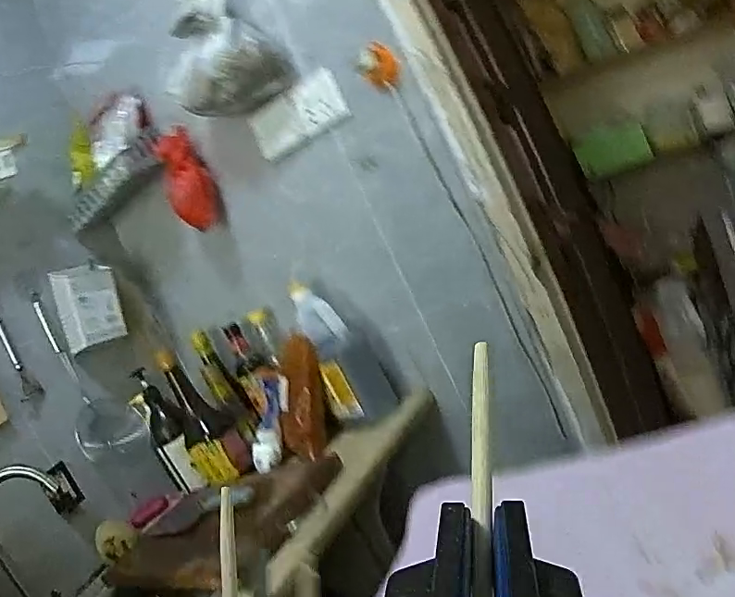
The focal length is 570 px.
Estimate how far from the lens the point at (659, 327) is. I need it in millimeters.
Depth: 1560 millimeters.
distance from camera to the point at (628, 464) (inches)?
Depth: 17.5 inches.
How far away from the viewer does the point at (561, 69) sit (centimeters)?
It's roughly 182.4 centimeters from the lens.
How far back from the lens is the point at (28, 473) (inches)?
It's roughly 25.9 inches from the lens.
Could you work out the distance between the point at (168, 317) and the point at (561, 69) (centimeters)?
Approximately 152.5 centimeters.
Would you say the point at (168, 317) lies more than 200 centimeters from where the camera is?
Nope.
